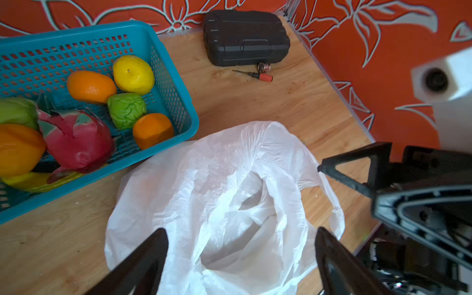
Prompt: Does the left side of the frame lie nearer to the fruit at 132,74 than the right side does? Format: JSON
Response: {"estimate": "yes"}

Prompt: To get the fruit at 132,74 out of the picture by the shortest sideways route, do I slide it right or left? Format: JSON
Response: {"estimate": "left"}

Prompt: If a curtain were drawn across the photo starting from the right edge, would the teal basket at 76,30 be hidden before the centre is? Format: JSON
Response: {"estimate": "no"}

